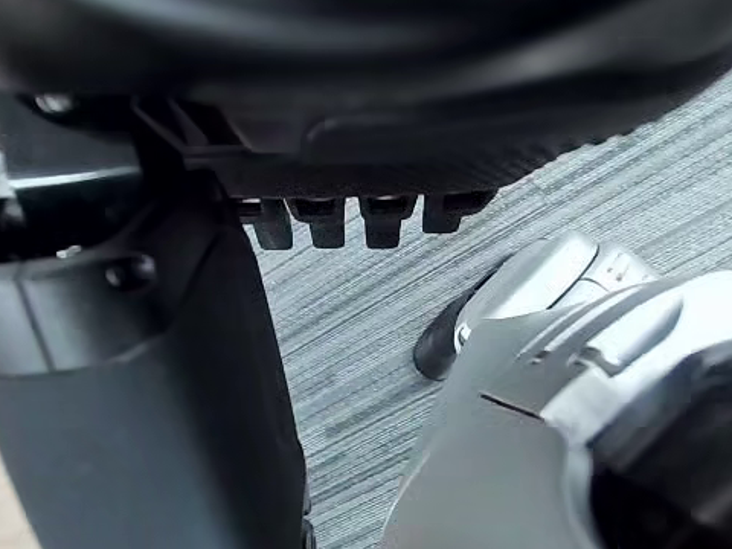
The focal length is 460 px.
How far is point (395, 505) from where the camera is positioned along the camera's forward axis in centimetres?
9.2

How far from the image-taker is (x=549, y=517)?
61 millimetres

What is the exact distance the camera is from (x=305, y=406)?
0.60m

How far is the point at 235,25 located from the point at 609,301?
0.15 meters

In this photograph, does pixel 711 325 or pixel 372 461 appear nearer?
pixel 711 325

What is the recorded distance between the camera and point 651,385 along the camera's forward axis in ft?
0.26

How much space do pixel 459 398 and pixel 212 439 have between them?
0.258 ft

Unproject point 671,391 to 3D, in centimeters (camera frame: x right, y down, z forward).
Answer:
(4.9, 1.9, 7.6)

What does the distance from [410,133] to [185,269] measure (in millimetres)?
31

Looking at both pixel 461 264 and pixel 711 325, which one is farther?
pixel 461 264

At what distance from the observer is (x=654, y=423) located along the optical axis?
7.1 cm

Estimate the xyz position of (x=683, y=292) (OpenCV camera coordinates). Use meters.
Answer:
(0.090, 0.005, 0.137)

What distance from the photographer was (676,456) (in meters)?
0.06

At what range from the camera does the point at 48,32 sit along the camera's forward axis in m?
0.04

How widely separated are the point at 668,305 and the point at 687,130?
534mm

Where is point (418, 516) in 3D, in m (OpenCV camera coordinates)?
(0.009, 0.043, 0.079)

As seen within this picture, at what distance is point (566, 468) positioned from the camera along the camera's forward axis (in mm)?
67

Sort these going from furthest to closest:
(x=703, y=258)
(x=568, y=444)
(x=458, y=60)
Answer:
(x=703, y=258) → (x=568, y=444) → (x=458, y=60)

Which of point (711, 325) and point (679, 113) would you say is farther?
point (679, 113)

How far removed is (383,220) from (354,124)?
2.37 inches

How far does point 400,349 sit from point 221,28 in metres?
0.56

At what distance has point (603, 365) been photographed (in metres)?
0.09

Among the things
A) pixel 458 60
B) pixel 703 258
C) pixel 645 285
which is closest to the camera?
pixel 458 60
